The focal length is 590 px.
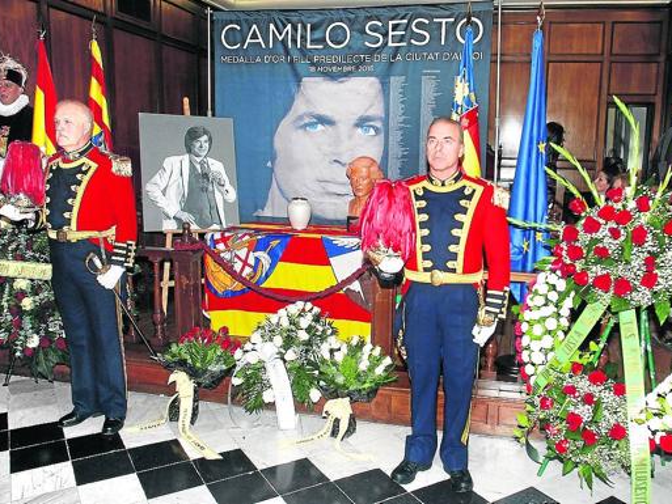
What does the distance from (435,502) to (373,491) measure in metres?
0.32

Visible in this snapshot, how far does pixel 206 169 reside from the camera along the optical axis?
5546 millimetres

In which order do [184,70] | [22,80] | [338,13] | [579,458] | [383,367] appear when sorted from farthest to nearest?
[184,70] > [338,13] > [22,80] > [383,367] > [579,458]

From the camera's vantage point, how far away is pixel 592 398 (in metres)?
2.70

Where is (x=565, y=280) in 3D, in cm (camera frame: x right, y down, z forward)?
(111, 14, 280)

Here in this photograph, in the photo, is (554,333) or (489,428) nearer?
(554,333)

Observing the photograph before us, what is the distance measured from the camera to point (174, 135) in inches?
211

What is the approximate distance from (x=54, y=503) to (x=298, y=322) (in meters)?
1.59

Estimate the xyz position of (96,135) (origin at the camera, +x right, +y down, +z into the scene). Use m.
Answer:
(-2.11, -1.03, 5.25)

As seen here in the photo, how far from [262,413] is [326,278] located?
113cm

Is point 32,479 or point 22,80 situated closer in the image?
point 32,479

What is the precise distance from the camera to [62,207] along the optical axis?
356 cm

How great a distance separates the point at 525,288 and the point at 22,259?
371 cm

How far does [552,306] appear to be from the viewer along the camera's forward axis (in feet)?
9.34

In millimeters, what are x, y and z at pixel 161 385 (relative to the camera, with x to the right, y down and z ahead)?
(-1261, 968, 4300)

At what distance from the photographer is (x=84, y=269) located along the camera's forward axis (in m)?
3.59

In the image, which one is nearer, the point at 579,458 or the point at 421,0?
the point at 579,458

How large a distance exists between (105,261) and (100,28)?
3.86 meters

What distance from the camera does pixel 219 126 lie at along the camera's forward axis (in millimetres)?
5719

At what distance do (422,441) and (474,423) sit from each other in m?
0.63

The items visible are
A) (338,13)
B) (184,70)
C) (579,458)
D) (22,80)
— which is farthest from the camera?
(184,70)

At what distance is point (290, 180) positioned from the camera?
716 cm

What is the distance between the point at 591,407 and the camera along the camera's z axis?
2.70 metres
